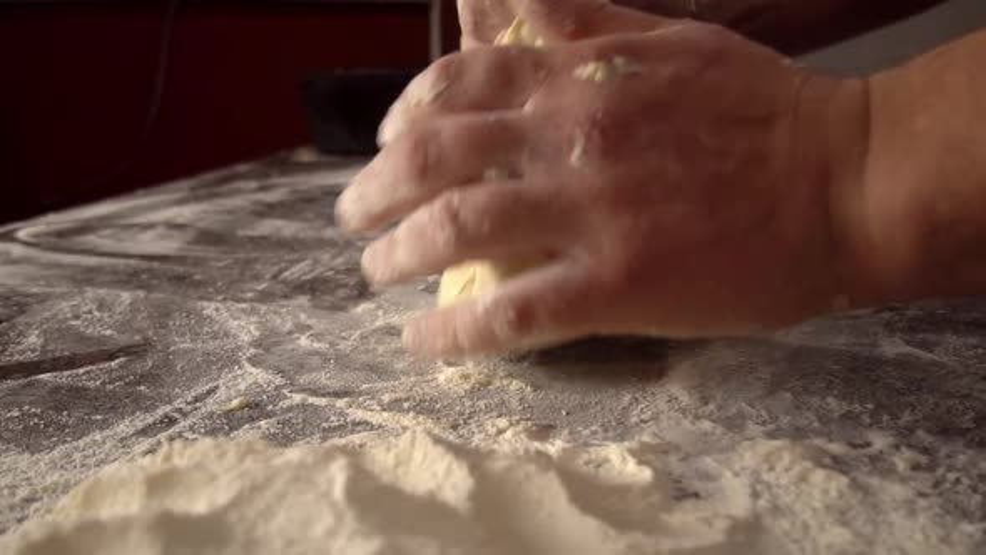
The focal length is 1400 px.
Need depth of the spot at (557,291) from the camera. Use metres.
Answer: 0.392
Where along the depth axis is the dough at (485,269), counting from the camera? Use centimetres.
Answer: 43.5
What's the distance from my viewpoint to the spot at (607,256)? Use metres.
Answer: 0.389
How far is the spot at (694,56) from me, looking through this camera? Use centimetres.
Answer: 41.3
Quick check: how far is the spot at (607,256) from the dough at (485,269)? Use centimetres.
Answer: 5.8
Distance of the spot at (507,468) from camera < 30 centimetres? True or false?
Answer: False.
